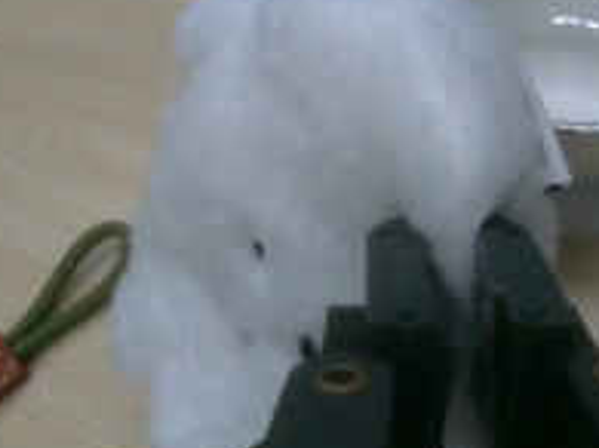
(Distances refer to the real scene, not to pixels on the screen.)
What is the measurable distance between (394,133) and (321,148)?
1.9cm

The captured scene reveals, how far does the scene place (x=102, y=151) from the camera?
33.2cm

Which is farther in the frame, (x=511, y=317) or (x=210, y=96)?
(x=210, y=96)

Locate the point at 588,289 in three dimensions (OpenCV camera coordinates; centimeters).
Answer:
(10.2, 2.3, 22.5)

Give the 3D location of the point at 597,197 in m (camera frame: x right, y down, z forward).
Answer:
(0.107, -0.009, 0.227)

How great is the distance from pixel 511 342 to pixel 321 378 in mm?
22

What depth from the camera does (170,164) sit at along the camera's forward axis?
0.16 metres

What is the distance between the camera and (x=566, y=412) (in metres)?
0.07

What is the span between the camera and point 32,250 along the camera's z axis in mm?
311

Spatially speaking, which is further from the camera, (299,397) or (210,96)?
(210,96)

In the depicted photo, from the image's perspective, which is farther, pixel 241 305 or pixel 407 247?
pixel 241 305

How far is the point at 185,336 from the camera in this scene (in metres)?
0.17

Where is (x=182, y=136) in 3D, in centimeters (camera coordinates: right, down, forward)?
(-2.5, -2.0, 15.3)

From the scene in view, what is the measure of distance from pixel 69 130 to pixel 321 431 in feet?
1.03

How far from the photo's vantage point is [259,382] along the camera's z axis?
0.15m

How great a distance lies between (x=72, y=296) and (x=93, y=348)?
29mm

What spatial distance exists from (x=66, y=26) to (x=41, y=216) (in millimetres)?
132

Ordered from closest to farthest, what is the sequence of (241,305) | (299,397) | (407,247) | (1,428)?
(299,397) → (407,247) → (241,305) → (1,428)

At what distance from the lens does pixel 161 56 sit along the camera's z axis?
0.36m

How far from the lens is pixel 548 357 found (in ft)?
0.24

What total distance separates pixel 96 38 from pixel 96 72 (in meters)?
0.03

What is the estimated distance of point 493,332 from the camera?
8.0cm

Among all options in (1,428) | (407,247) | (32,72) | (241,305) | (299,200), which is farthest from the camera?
(32,72)
